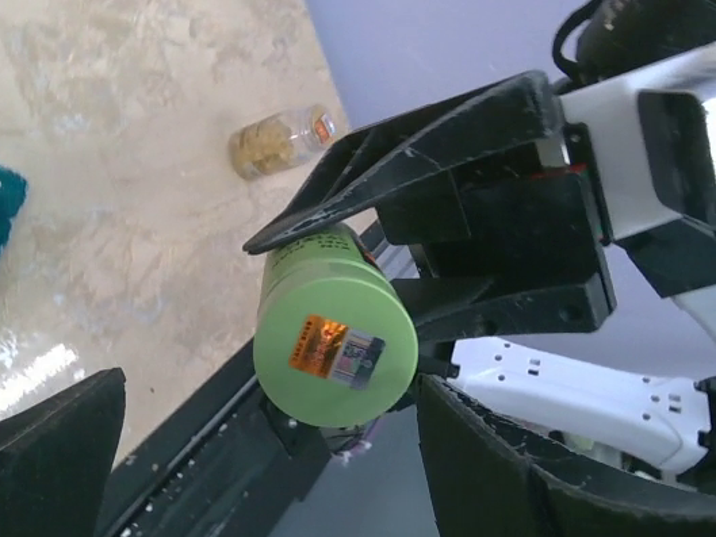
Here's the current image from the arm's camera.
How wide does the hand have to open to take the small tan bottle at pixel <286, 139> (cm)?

about 4.7 cm

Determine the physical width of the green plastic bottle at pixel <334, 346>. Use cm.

about 4.7 cm

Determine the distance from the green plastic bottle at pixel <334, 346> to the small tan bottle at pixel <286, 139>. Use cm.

about 33.9 cm

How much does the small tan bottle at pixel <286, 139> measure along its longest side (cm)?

about 10.2 cm

